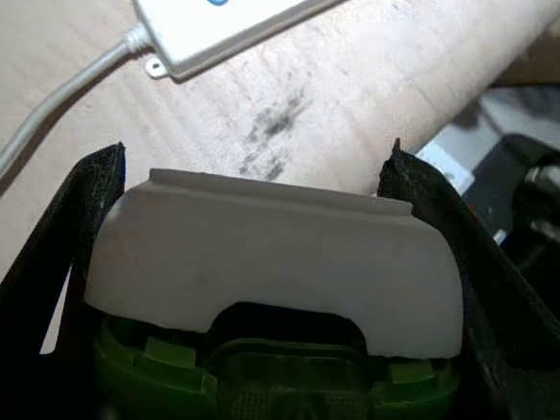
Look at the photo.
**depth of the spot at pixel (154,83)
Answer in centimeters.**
30.4

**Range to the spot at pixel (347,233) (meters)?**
0.087

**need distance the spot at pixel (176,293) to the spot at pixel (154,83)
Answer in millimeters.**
242

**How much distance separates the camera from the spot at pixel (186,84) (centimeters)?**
30.6

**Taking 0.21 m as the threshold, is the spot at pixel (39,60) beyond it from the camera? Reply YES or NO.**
YES.

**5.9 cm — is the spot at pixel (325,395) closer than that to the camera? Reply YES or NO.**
NO.

